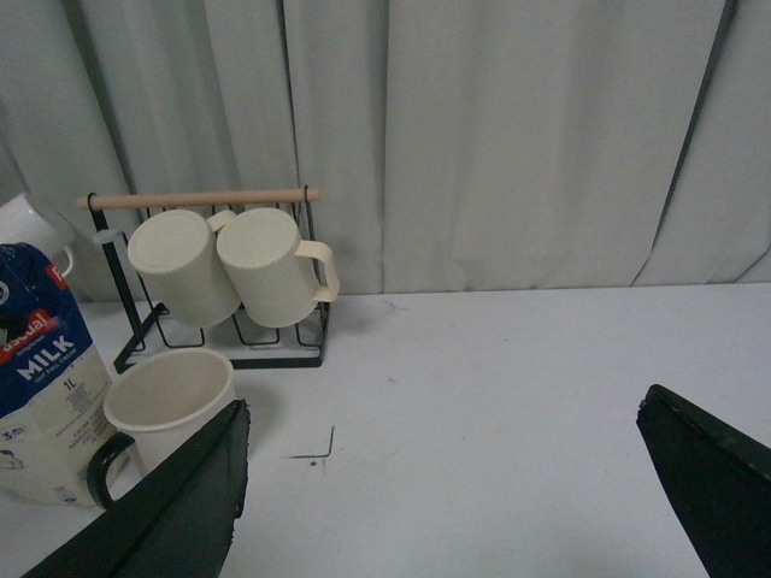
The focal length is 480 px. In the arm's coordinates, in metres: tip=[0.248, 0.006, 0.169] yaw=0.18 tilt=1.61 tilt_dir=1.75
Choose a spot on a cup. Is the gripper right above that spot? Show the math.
Cup: at (263, 253)
Where the gripper would land: below the picture
Error right in the picture: about -0.119 m
Error up in the picture: about 0.309 m
Picture right, in the arm's axes = (cos(yaw), sin(yaw)) = (cos(0.18), sin(0.18)) = (0.984, 0.179)
Picture up, in the arm's axes = (-sin(yaw), cos(yaw)) = (-0.179, 0.984)
Move = error right * picture right + error up * picture up = -0.119 * (0.984, 0.179) + 0.309 * (-0.179, 0.984) = (-0.172, 0.283) m
Target = tip + move = (0.248, 0.006) + (-0.172, 0.283) = (0.076, 0.289) m
Distance to move = sqrt((-0.172)^2 + 0.283^2) = 0.331 m
Lined up (within 0.02 m)? 0.331 >= 0.02, so no
